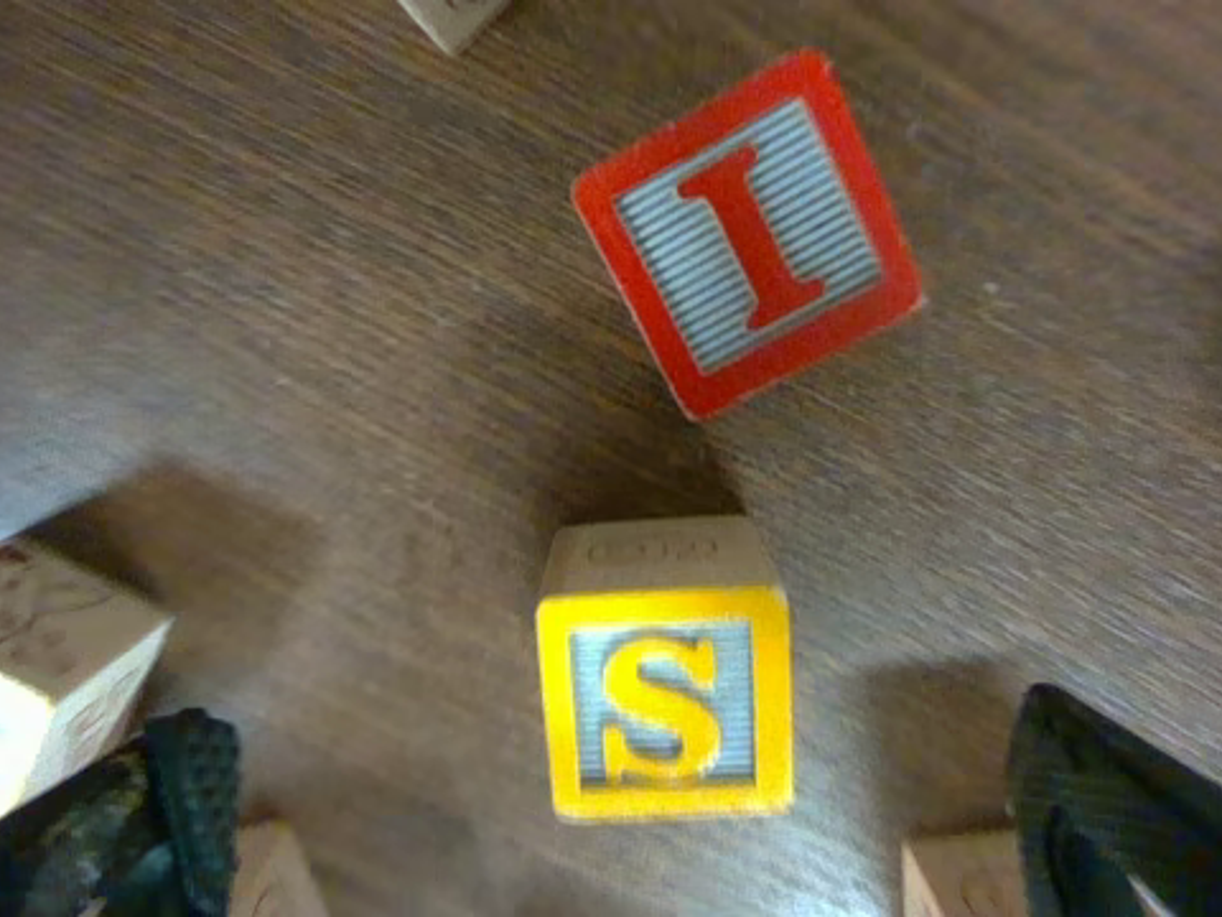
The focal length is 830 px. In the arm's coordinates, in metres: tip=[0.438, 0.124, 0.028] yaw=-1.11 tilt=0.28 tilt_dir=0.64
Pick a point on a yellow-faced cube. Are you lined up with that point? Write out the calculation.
Yellow-faced cube: at (660, 602)
Spot straight below the gripper: (593, 716)
Offset right in the picture ≈ 0.008 m
Offset up in the picture ≈ 0.016 m
Picture right, in the arm's axes = (cos(yaw), sin(yaw)) = (cos(-1.11), sin(-1.11)) = (0.445, -0.896)
Picture up, in the arm's axes = (-sin(yaw), cos(yaw)) = (0.896, 0.445)
Move = offset right × picture right + offset up × picture up = 0.008 × (0.445, -0.896) + 0.016 × (0.896, 0.445) = (0.018, 0.000) m
Target = tip + move = (0.438, 0.124) + (0.018, 0.000) = (0.456, 0.124) m
Distance to move = √(0.018² + 0.000²) = 0.018 m
Lined up (within 0.02 m)? 0.018 < 0.02, so yes
